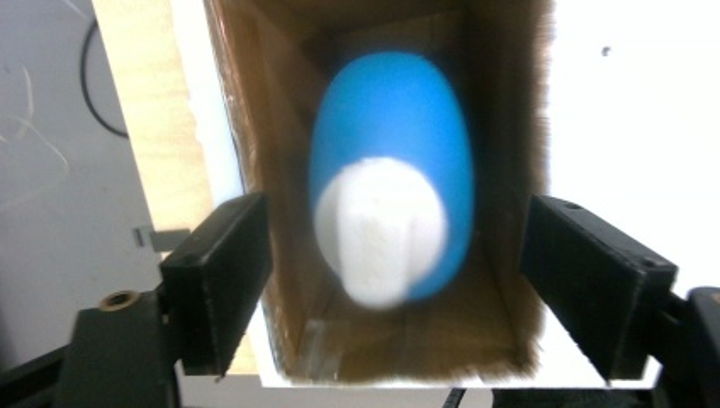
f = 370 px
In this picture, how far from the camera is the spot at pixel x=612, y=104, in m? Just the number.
0.247
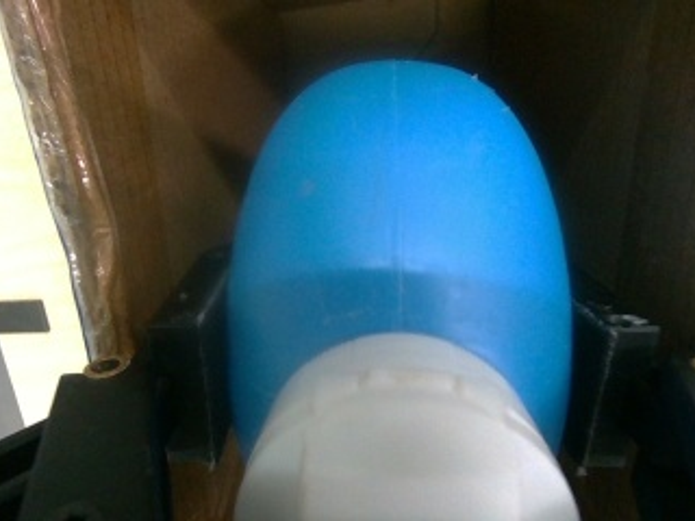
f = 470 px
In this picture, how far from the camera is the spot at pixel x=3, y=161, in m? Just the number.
0.258
